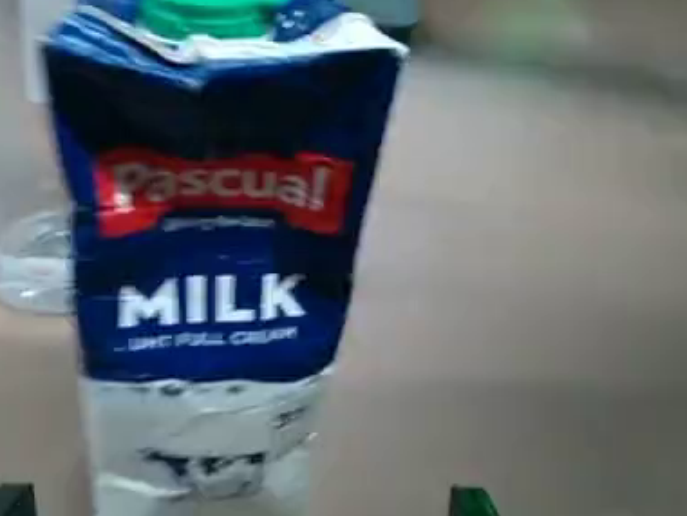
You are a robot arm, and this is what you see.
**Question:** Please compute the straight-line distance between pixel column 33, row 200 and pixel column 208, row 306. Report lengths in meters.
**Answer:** 0.165 m

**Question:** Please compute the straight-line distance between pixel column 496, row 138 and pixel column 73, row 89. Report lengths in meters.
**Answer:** 0.457 m

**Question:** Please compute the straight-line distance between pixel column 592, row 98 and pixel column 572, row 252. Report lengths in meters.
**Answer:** 0.248 m

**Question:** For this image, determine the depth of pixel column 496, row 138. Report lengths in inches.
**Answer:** 21.9 in

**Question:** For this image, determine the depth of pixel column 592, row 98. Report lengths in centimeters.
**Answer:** 64.6 cm

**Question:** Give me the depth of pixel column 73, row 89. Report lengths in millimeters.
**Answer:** 138 mm

